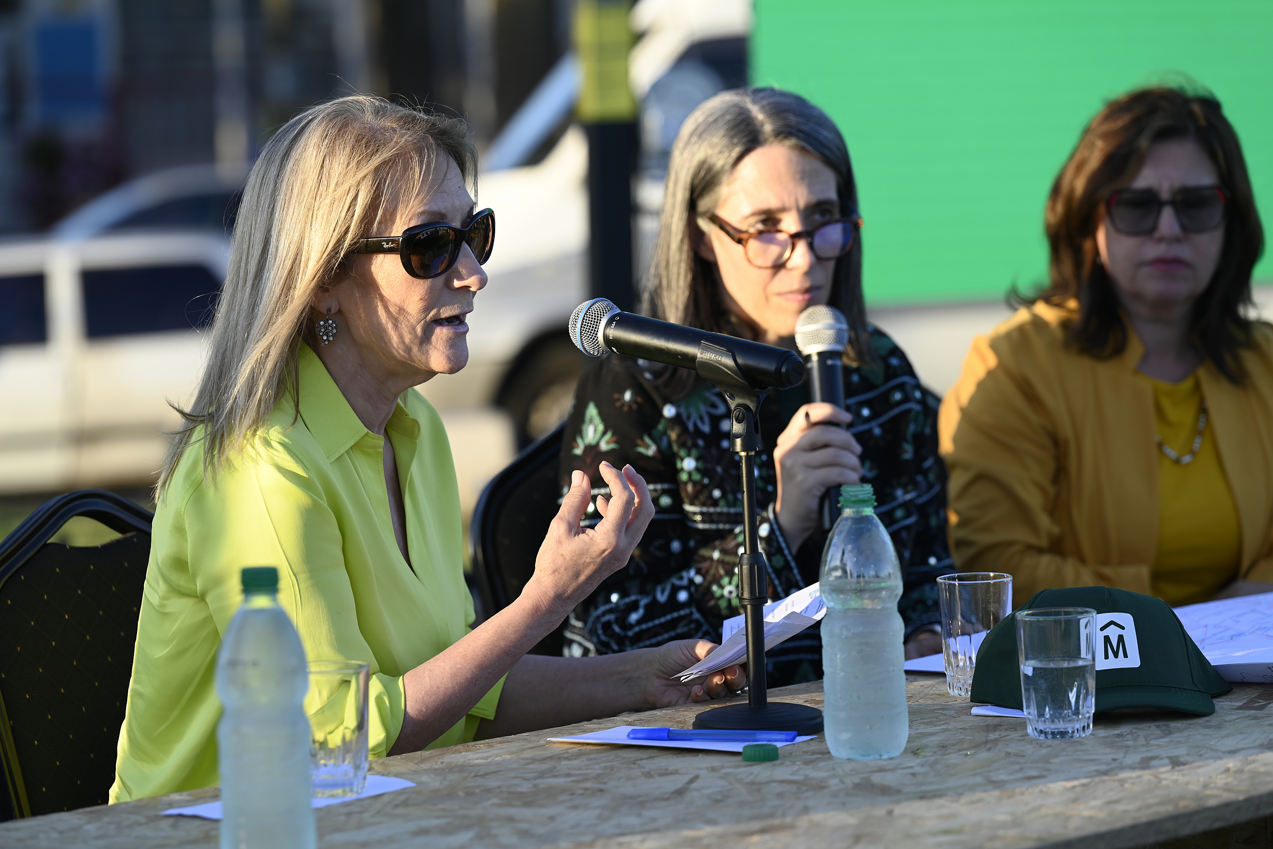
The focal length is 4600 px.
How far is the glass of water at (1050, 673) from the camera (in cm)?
379.5
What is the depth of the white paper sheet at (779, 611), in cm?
389.6
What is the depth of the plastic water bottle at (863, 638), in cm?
376.5
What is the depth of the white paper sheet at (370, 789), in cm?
369.6
